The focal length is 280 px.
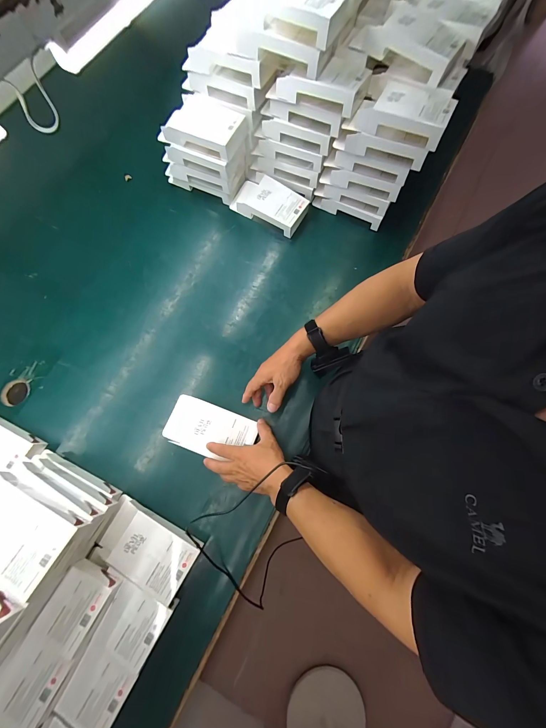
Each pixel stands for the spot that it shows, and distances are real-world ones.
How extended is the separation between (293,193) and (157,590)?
879 mm

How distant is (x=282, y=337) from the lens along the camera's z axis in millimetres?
647

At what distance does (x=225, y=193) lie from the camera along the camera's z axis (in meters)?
0.693

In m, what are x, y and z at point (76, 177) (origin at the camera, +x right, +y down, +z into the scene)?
(-0.523, -0.501, 0.745)

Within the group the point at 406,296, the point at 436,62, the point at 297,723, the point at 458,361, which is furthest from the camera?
the point at 297,723

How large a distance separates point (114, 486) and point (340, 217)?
817 mm

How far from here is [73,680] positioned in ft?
1.563

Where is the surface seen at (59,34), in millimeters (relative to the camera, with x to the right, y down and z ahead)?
(-197, -306, 252)

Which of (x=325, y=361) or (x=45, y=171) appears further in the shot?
(x=45, y=171)

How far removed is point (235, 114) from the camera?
59.1cm

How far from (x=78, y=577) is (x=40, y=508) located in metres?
0.149

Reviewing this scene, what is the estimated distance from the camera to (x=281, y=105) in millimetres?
556

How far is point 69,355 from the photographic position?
2.118 ft

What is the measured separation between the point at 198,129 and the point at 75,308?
1.709 ft

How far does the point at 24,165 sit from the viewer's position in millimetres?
706

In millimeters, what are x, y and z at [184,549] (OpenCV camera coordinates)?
(-156, 329, 524)

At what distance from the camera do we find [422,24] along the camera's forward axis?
0.477 meters

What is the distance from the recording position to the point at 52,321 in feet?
2.193

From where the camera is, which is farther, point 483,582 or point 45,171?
point 45,171

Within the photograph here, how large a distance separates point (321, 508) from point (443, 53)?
0.799m

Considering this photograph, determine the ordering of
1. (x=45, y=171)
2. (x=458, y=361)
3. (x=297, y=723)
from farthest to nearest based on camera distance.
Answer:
(x=297, y=723)
(x=45, y=171)
(x=458, y=361)

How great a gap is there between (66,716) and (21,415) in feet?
1.665
